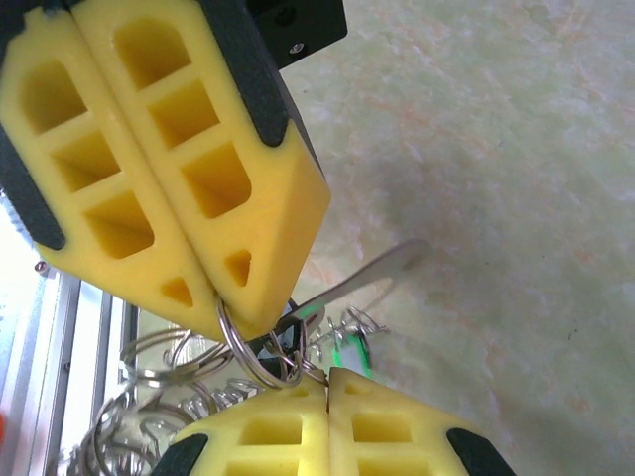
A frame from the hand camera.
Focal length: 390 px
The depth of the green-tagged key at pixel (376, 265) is 32.8 centimeters.
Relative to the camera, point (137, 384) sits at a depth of 28.6 centimeters.
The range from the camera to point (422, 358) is 29.0 centimeters.
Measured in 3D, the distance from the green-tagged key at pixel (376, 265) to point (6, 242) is 34.5 centimeters.
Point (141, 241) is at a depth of 7.7 centimeters.
